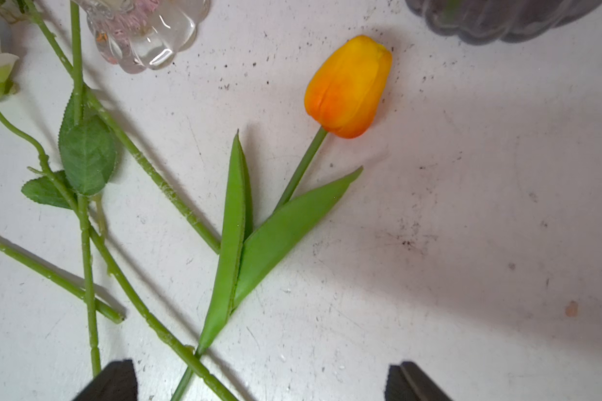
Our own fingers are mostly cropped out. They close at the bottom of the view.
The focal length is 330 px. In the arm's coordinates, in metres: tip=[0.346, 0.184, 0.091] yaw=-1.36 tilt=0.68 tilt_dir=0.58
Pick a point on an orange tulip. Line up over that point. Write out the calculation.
Orange tulip: at (349, 87)
Spot straight below the gripper: (313, 323)
Error right in the picture: about 0.024 m
Error up in the picture: about 0.106 m
Picture right, in the arm's axes = (cos(yaw), sin(yaw)) = (cos(-1.36), sin(-1.36)) = (0.209, -0.978)
Picture up, in the arm's axes = (-sin(yaw), cos(yaw)) = (0.978, 0.209)
Move = error right * picture right + error up * picture up = 0.024 * (0.209, -0.978) + 0.106 * (0.978, 0.209) = (0.109, -0.001) m
Target = tip + move = (0.346, 0.184) + (0.109, -0.001) = (0.455, 0.183) m
Distance to move = sqrt(0.109^2 + (-0.001)^2) = 0.109 m
Lined up before the move (within 0.02 m)? 0.109 >= 0.02, so no
